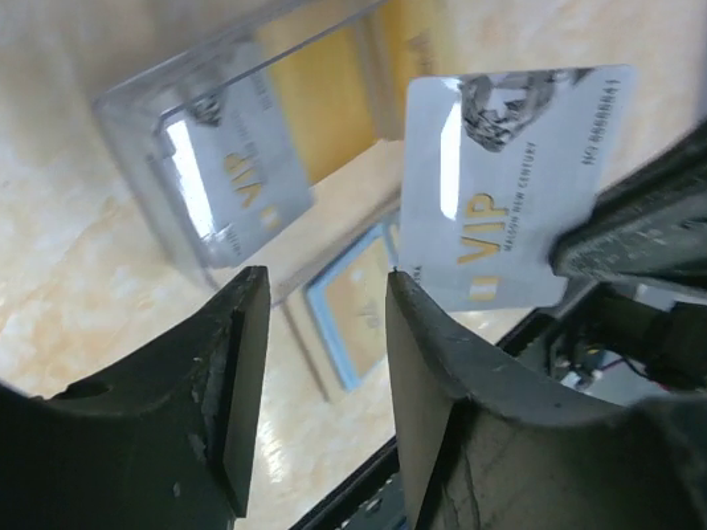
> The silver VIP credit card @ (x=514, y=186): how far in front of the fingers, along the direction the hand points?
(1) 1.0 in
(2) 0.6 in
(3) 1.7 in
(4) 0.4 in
1
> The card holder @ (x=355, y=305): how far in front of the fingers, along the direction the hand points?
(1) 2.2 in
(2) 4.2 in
2
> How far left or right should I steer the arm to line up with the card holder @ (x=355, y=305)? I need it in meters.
0.020 m right
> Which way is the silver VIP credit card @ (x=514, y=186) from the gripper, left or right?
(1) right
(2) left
1
